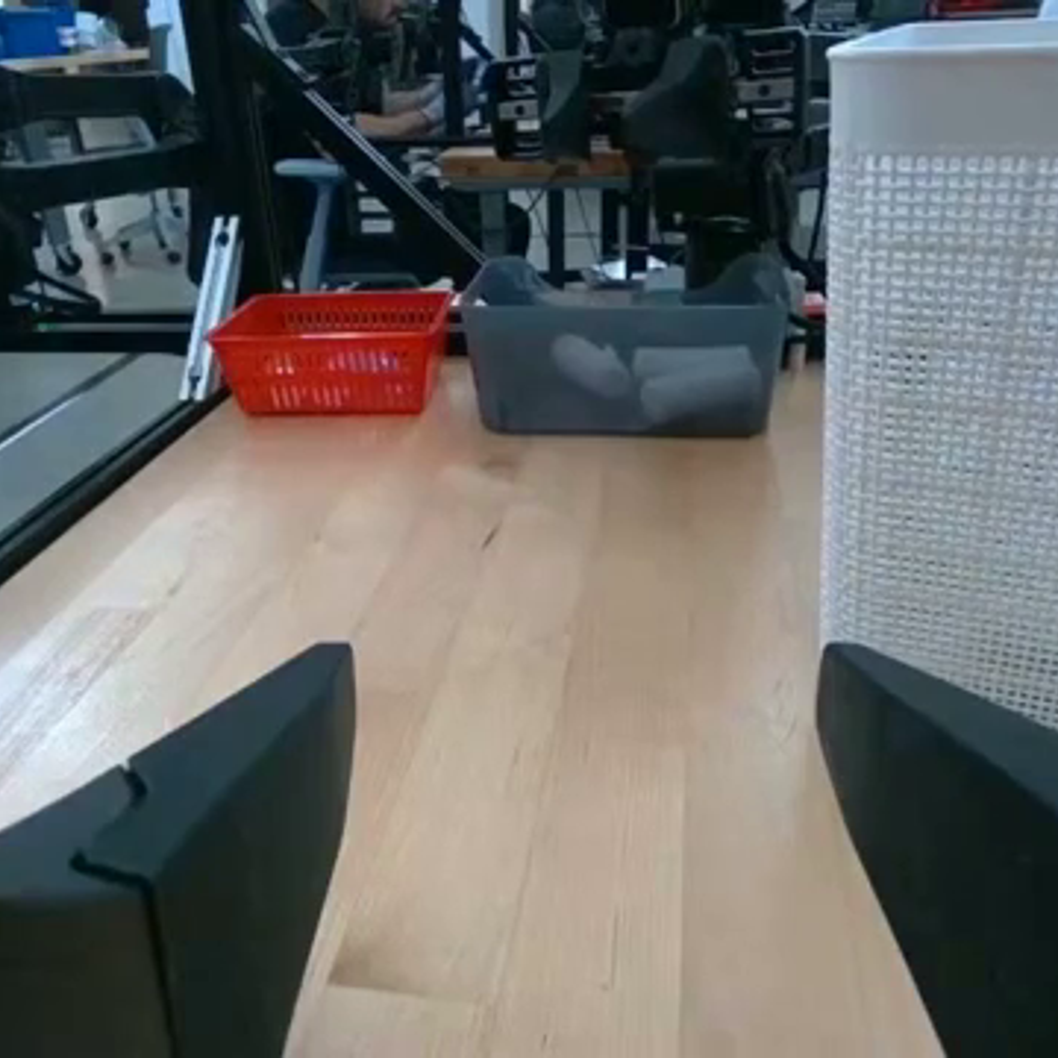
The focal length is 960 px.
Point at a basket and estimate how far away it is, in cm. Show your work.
Pixel: (327, 354)
Edge pixels: (218, 352), (442, 352)
Apparent size = 442 - 218 = 224 px
Physical size ≈ 14.1 cm
Depth = focal length · physical size / apparent size = 960 · 14.1 / 224 = 60.4 cm
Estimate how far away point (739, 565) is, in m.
0.436
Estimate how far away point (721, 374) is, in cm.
53.7
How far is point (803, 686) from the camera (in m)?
0.359
